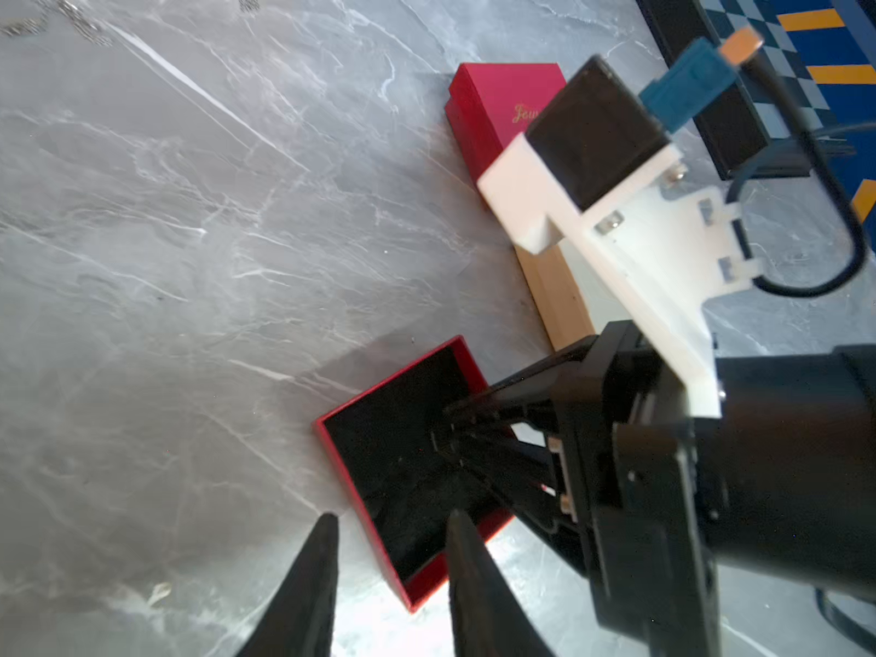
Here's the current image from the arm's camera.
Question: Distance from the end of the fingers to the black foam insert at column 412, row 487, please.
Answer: Approx. 81 millimetres.

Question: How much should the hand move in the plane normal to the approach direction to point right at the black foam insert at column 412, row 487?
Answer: 8 millimetres right, 55 millimetres down.

